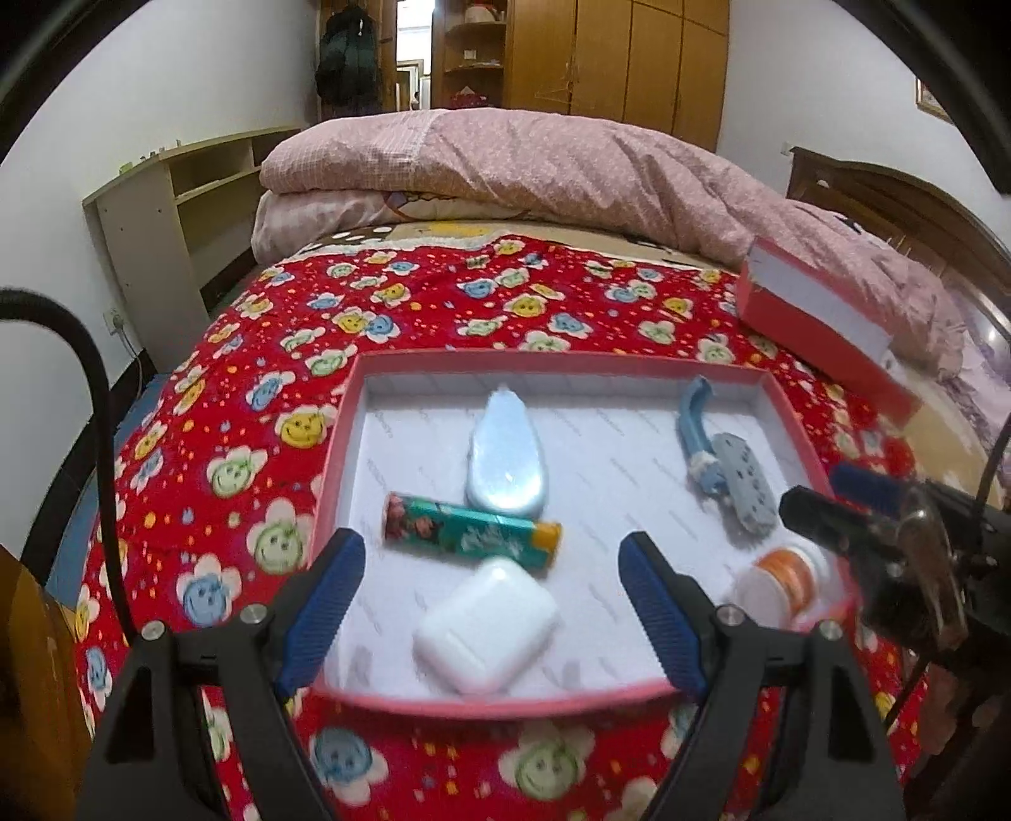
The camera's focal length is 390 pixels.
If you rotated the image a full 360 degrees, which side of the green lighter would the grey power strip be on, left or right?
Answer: right
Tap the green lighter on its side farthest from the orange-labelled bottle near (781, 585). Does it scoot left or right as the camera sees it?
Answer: right
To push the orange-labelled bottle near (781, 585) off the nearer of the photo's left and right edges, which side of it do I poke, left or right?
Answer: left
